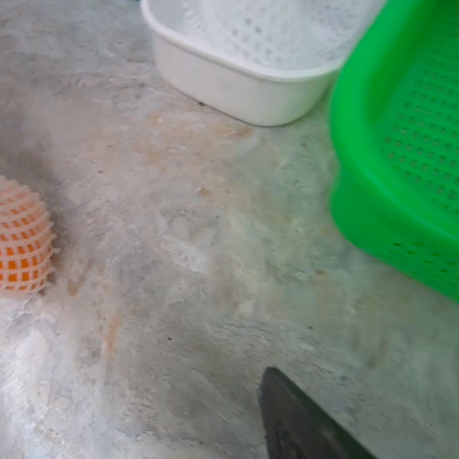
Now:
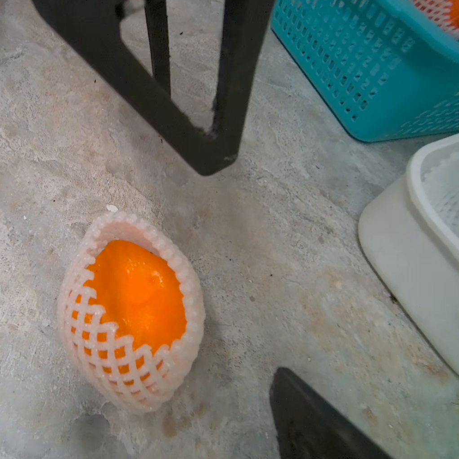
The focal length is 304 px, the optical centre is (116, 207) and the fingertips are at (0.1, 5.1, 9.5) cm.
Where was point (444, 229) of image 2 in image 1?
[173, 35]
